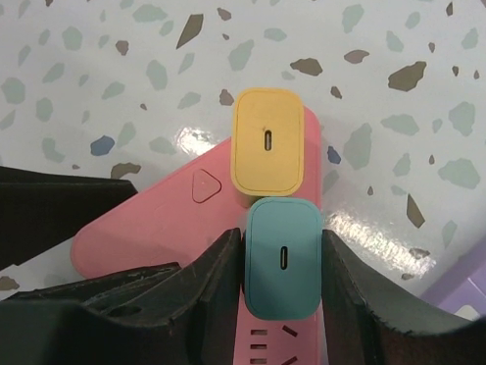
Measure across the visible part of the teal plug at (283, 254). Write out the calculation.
True size ≈ 4.3 cm
Edge pixels: (282, 320), (284, 197)
Size in pixels = √((284 − 282)² + (320 − 197)²) = 123 px
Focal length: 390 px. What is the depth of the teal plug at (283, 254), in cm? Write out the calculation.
Depth = focal length × true size ÷ size in pixels = 390 × 4.3 ÷ 123 = 13.6 cm
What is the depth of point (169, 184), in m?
0.179
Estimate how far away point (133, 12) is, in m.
0.247
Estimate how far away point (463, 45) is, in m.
0.222
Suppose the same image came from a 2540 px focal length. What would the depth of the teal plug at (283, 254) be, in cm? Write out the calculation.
Depth = focal length × true size ÷ size in pixels = 2540 × 4.3 ÷ 123 = 88.8 cm
